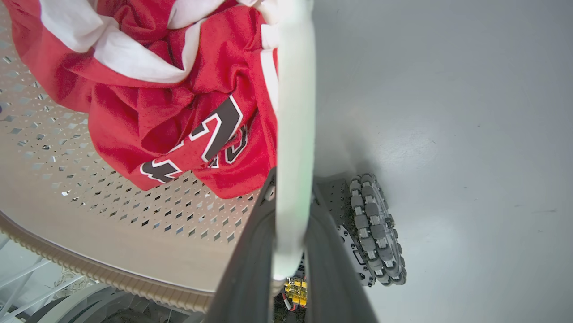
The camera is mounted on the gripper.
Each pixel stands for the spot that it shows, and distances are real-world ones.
Q: distance the point at (398,28) and the point at (460,241)
A: 47.4 centimeters
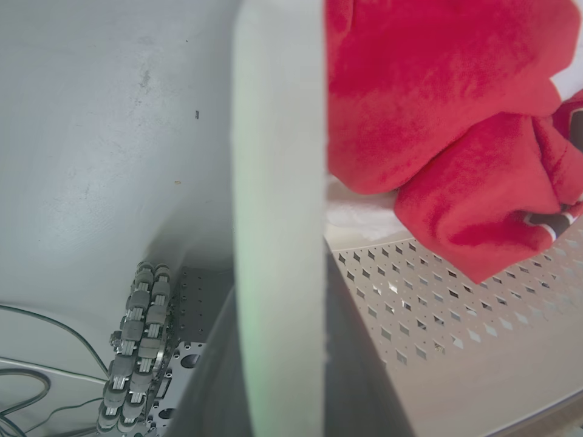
Q: distance the point at (218,33) and the point at (209,192)
A: 18.8 centimeters
